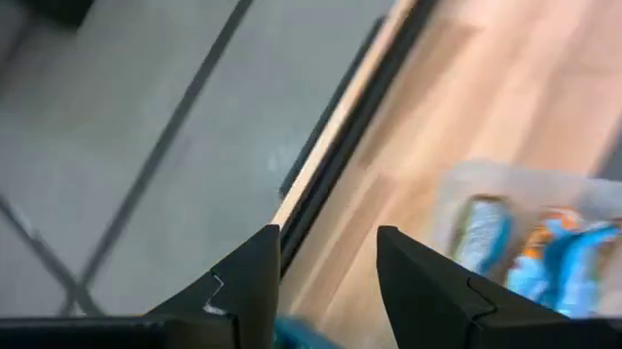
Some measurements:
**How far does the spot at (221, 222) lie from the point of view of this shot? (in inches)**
53.1 in.

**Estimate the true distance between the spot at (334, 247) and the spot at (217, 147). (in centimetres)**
118.1 cm.

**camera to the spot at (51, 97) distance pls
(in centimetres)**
196.3 cm.

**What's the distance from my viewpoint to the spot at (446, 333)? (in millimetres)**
67 mm.

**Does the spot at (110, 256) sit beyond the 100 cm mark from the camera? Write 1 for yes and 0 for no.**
1

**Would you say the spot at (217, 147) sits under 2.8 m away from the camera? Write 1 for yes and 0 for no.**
1

